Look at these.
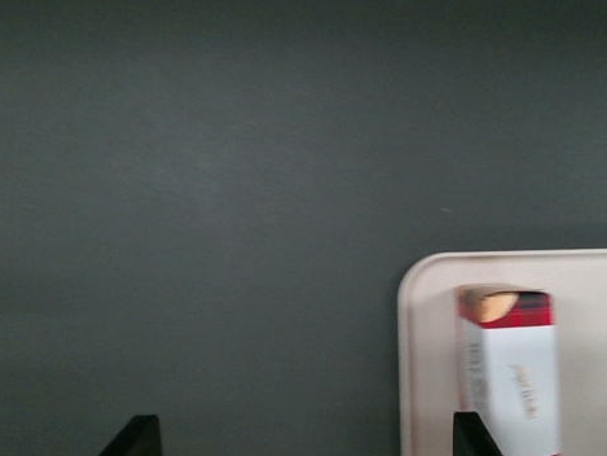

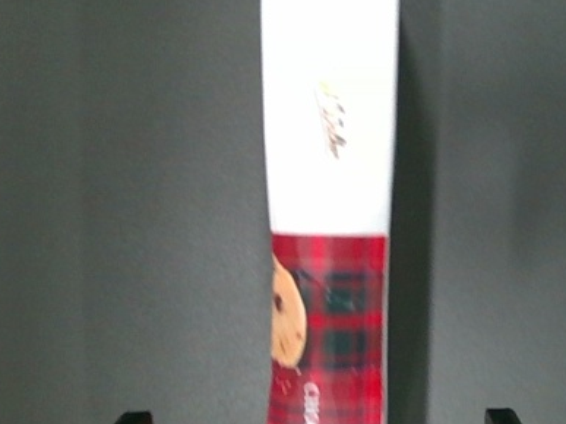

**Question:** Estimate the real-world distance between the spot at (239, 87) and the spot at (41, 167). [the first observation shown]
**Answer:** Roughly 6.4 in.

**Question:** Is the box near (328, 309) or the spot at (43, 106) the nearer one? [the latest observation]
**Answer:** The box near (328, 309) is nearer.

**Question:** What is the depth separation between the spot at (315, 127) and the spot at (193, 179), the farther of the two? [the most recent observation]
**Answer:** My estimate is 4.0 in.

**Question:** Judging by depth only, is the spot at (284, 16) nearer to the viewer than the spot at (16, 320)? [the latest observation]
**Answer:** Yes.

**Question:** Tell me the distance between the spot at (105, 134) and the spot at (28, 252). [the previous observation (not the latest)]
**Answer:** Around 4.2 in, point to point.

